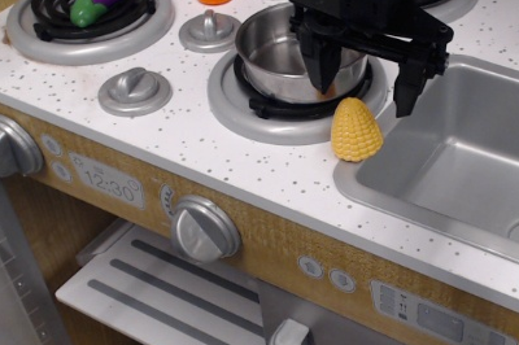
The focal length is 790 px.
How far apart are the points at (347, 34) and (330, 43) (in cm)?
2.2
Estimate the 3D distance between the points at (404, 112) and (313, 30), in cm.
7.7
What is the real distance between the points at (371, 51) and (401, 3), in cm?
3.4
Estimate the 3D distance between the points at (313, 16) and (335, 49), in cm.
3.9
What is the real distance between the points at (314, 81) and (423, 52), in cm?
8.2
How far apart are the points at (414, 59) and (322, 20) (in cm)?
6.5
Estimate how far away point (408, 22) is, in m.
0.461
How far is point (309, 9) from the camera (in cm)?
48.2
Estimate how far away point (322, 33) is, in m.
0.481
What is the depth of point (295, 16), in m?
0.489
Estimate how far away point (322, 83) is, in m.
0.511
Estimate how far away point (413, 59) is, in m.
0.465
